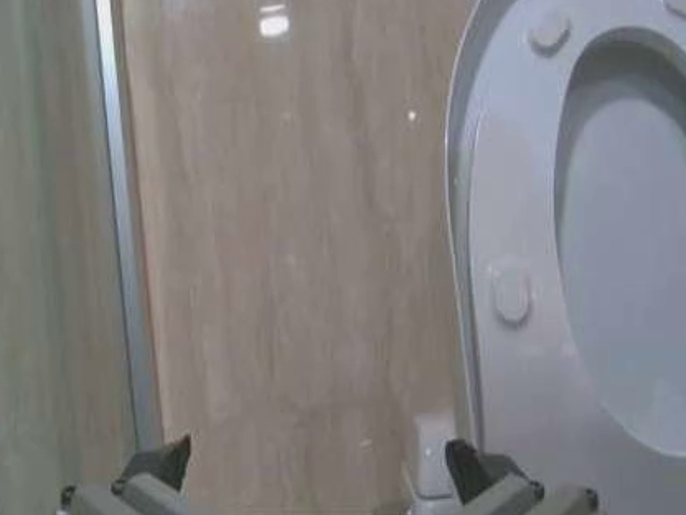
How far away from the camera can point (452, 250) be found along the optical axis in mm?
514

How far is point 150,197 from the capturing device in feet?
2.743

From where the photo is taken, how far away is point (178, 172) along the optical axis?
2.751ft

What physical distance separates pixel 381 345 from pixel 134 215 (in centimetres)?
41.3

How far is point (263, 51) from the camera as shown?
33.43 inches

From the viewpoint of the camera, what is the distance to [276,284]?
832 millimetres

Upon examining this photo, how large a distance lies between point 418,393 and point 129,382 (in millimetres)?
435

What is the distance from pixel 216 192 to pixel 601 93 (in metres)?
0.537

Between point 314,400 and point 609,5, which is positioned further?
point 314,400

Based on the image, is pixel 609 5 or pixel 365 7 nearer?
pixel 609 5

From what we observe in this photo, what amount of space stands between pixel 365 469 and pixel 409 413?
3.70 inches

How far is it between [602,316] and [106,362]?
0.617 meters

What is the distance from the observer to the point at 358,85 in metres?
0.857

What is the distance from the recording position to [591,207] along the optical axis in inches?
23.13

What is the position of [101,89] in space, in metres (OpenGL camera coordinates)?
(-0.368, 0.190, -0.786)

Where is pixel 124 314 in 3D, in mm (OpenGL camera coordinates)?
(-326, -63, -763)

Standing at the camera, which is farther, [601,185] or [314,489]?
[314,489]

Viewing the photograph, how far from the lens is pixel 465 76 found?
58.6 cm

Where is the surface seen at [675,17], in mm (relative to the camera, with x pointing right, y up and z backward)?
(341, 185, -588)

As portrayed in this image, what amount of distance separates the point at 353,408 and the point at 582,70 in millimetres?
459

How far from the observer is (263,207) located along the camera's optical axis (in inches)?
33.10
